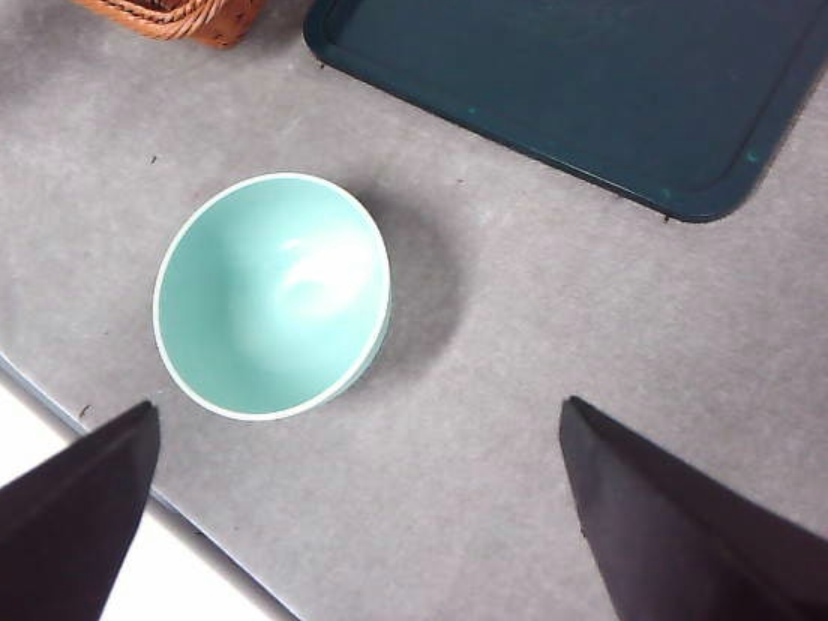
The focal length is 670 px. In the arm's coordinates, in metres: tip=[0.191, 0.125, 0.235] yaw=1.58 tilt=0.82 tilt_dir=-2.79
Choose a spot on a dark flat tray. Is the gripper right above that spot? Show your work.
Dark flat tray: pixel (590, 45)
Where the gripper would land: (513, 492)
Offset right in the image ≈ 0.059 m
Offset up in the image ≈ 0.224 m
Image right, in the arm's axes = (cos(yaw), sin(yaw)) = (cos(1.58), sin(1.58)) = (-0.009, 1.000)
Image up, in the arm's axes = (-sin(yaw), cos(yaw)) = (-1.000, -0.009)
Move = offset right × image right + offset up × image up = 0.059 × (-0.009, 1.000) + 0.224 × (-1.000, -0.009) = (-0.225, 0.057) m
Goal = tip + move = (0.191, 0.125) + (-0.225, 0.057) = (-0.034, 0.182) m
Distance to move = √((-0.225)² + 0.057²) = 0.232 m
Lined up (within 0.02 m)? 0.232 ≥ 0.02, so no
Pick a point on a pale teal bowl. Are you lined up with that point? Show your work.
Pale teal bowl: pixel (273, 294)
Where the gripper would land: (513, 492)
Offset right in the image ≈ -0.121 m
Offset up in the image ≈ 0.104 m
Image right, in the arm's axes = (cos(yaw), sin(yaw)) = (cos(1.58), sin(1.58)) = (-0.009, 1.000)
Image up, in the arm's axes = (-sin(yaw), cos(yaw)) = (-1.000, -0.009)
Move = offset right × image right + offset up × image up = -0.121 × (-0.009, 1.000) + 0.104 × (-1.000, -0.009) = (-0.103, -0.122) m
Goal = tip + move = (0.191, 0.125) + (-0.103, -0.122) = (0.088, 0.003) m
Distance to move = √((-0.103)² + (-0.122)²) = 0.160 m
Lined up (within 0.02 m)? 0.160 ≥ 0.02, so no
